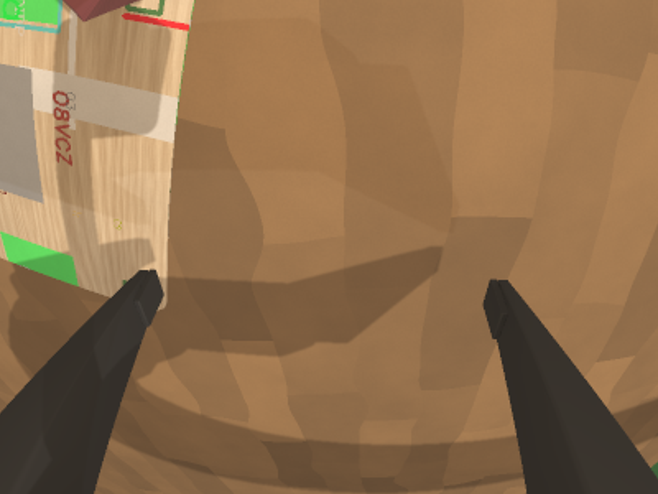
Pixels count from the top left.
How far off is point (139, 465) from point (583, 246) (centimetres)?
42.7 centimetres
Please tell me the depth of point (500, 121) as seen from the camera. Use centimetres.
12.4 centimetres
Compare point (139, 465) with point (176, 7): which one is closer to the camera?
point (176, 7)
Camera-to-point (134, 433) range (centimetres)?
30.9 centimetres
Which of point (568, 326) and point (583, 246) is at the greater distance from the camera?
point (568, 326)
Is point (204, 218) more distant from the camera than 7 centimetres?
yes
